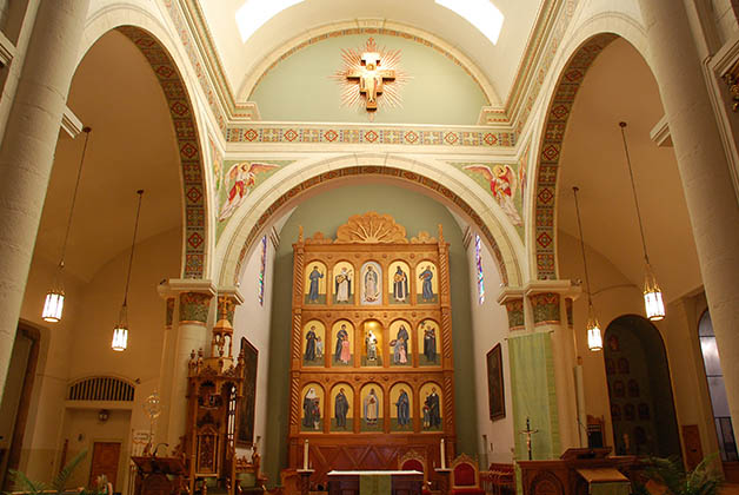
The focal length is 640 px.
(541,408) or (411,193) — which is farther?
(411,193)

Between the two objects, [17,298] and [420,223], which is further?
[420,223]

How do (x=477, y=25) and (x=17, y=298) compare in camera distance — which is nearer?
(x=17, y=298)

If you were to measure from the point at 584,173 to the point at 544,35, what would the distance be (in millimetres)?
3179

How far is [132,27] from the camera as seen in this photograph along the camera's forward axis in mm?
7543

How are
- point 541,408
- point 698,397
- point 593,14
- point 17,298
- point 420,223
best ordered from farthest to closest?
point 420,223, point 698,397, point 541,408, point 593,14, point 17,298

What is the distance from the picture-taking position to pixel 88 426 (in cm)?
1263

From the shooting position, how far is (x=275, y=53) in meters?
12.4

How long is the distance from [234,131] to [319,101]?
5.68 ft

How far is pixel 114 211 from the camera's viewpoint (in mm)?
12352

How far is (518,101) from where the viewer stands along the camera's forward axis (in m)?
11.1

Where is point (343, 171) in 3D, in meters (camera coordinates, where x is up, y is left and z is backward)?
(1.35, 0.47, -11.45)

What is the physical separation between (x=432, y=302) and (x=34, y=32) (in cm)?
1382

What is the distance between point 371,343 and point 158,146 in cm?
826

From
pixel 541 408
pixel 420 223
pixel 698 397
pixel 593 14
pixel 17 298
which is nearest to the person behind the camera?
pixel 17 298

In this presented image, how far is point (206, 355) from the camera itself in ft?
32.7

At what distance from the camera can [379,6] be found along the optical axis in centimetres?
1253

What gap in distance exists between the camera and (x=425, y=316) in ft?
56.9

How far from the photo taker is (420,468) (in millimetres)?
15758

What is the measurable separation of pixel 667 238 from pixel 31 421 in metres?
12.1

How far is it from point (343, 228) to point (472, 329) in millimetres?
4556

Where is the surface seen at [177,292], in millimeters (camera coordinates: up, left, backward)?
(-704, 2990, -9977)

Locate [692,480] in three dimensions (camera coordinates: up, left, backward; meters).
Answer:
(-1.92, -2.67, -5.31)
